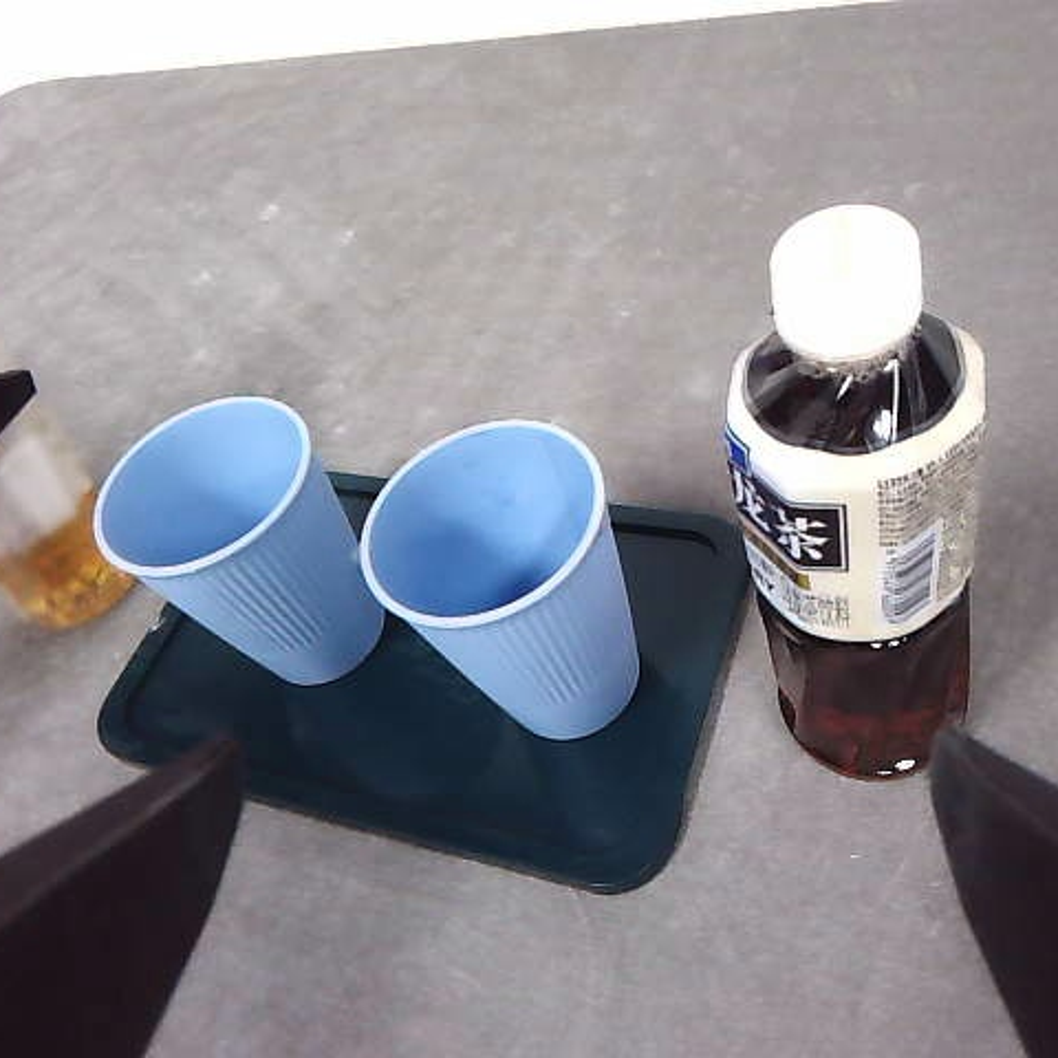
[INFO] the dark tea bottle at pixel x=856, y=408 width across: 0.057 metres.
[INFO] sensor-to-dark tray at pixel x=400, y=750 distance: 0.399 metres.
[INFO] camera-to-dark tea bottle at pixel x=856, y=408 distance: 0.219 metres.
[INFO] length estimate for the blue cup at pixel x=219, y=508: 0.117 metres.
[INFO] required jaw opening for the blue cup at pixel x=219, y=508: 0.077 metres.
